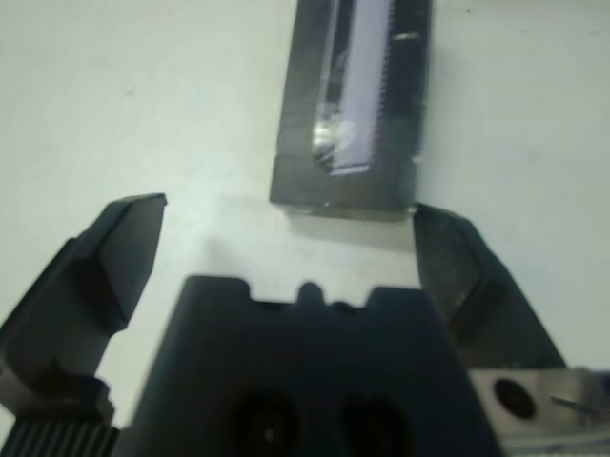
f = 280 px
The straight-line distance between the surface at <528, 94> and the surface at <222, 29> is 196 mm.
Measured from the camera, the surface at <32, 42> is 235 mm away.
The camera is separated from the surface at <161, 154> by 175 mm.
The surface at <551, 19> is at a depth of 152 mm.
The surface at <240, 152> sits 165 mm from the camera.
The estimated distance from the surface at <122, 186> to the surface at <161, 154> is 31 mm.
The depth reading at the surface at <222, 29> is 202 mm.
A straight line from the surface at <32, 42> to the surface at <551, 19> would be 385 mm long.
